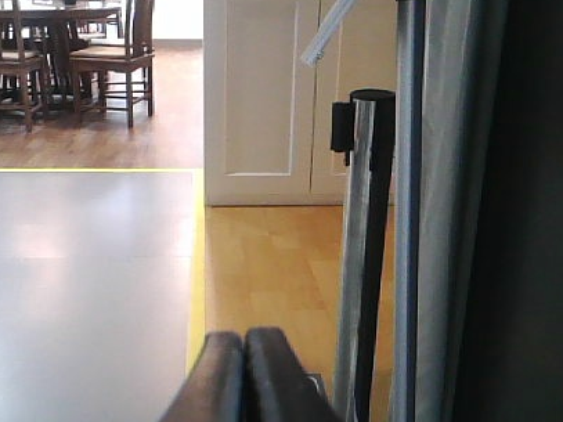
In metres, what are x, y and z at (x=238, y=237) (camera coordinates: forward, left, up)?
(2.837, 0.181, -0.112)

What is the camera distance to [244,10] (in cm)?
277.2

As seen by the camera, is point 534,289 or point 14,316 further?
point 14,316

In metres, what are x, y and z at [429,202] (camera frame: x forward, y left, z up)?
(1.071, -0.228, 0.013)

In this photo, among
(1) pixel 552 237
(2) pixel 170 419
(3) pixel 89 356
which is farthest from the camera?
(3) pixel 89 356

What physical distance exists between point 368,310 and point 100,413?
876mm

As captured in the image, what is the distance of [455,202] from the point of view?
41.14 inches

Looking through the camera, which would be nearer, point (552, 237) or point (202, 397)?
point (202, 397)

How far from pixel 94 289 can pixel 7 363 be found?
1.600 feet

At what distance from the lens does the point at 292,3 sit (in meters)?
2.751

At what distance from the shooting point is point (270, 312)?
7.254 feet

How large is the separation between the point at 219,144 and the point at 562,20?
8.213 feet

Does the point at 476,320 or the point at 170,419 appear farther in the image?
the point at 476,320

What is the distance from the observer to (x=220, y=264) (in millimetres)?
2524

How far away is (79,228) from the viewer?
2858 mm

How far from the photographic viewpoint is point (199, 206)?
3106mm

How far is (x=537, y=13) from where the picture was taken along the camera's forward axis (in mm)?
916

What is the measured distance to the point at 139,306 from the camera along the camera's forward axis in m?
2.203

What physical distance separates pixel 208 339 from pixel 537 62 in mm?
902

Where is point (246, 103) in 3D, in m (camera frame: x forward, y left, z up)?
(3.069, 0.158, 0.488)

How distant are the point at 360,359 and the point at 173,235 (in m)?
1.788

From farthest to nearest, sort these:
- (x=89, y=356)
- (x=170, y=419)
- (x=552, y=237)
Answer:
(x=89, y=356), (x=552, y=237), (x=170, y=419)

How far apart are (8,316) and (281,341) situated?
7.244ft
